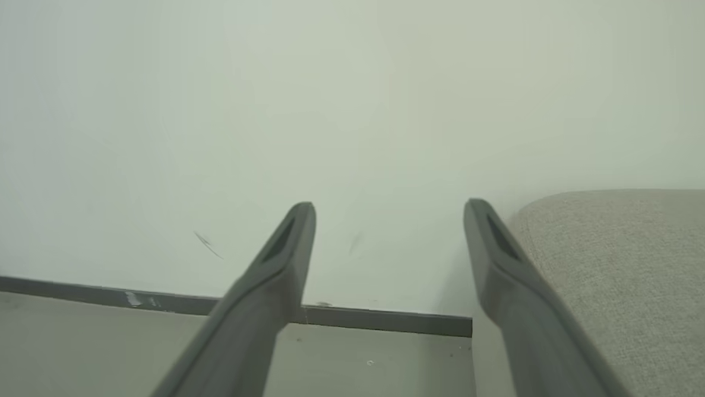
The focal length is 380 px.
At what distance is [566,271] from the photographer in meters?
0.289

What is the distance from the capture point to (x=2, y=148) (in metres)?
0.596

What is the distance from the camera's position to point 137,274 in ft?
2.301

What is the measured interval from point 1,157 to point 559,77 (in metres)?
0.813

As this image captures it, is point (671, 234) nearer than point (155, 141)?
Yes

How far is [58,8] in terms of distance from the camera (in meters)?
0.454

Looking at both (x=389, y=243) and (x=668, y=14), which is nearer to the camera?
(x=668, y=14)

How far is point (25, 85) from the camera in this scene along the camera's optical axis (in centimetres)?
52.3

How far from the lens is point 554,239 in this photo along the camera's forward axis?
325mm

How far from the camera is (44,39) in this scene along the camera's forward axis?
480 mm

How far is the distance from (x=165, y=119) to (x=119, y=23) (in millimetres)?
122

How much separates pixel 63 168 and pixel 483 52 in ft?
2.069

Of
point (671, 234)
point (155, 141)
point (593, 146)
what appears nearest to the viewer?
point (671, 234)

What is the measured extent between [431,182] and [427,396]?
31.7 cm

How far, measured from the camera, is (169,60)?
0.462 meters

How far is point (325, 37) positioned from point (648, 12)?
12.46 inches

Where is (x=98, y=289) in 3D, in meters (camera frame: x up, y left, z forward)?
(-0.177, 0.495, 0.745)

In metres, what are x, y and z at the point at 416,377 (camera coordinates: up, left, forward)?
(-0.274, -0.099, 0.571)

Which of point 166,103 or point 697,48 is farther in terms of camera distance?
point 166,103

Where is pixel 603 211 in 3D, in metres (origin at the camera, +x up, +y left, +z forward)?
(-0.012, -0.231, 0.333)

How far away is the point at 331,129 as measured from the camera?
1.537ft

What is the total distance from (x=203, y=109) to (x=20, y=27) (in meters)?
0.254

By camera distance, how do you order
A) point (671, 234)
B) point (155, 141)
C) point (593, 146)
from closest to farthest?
point (671, 234) < point (593, 146) < point (155, 141)
